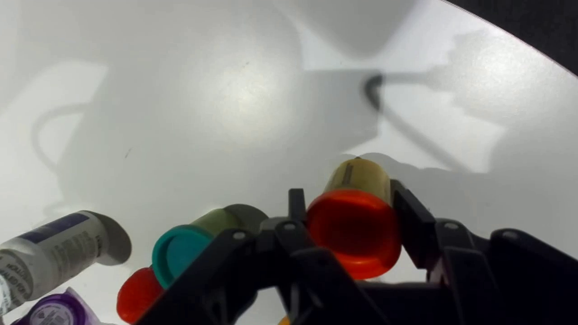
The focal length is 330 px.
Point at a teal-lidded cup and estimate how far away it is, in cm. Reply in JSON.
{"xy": [181, 244], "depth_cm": 21.3}
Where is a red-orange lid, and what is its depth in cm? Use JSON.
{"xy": [352, 220], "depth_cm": 15.2}
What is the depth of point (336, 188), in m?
0.16
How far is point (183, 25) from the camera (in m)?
0.24
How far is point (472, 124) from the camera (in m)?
0.21
